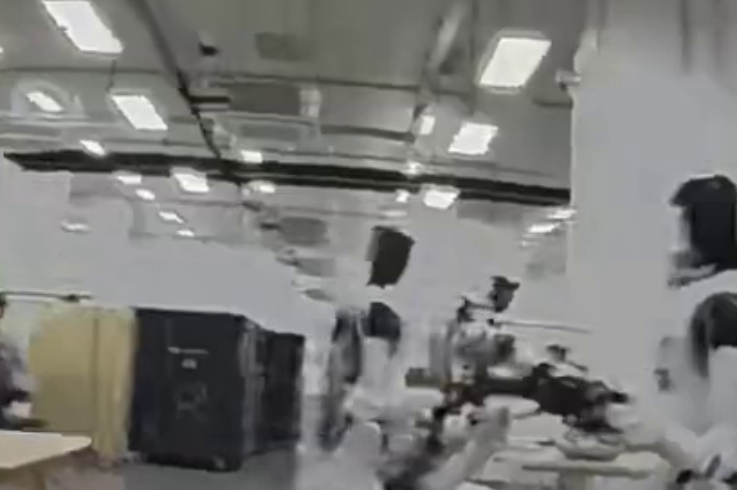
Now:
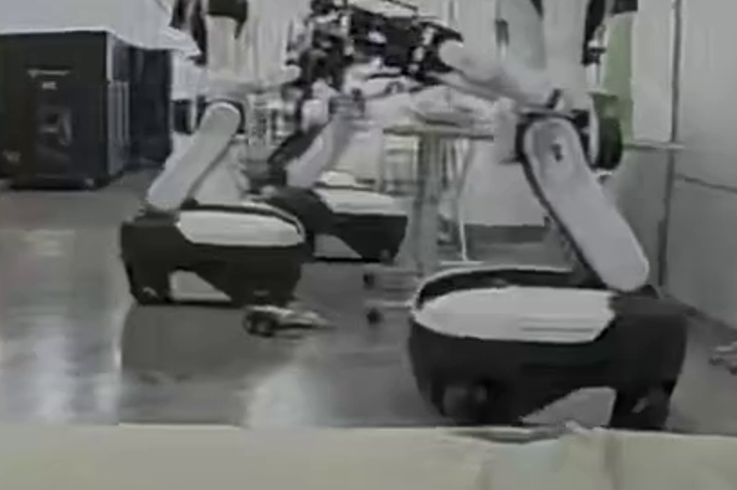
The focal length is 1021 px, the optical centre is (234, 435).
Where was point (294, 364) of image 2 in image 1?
out of view
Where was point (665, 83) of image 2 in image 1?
out of view
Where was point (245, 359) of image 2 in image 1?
out of view
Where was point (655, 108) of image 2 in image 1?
out of view
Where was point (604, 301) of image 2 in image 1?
out of view
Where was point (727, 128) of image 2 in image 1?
out of view
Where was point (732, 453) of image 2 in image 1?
out of view
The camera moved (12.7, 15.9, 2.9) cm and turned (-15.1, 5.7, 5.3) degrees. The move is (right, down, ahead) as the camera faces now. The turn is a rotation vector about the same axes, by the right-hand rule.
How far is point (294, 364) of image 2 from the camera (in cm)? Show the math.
Match in image 1: out of view, so can't triangulate
Estimated depth ≈ 317.6 cm
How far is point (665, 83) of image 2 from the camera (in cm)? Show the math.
Match in image 1: out of view, so can't triangulate
Estimated depth ≈ 392.8 cm
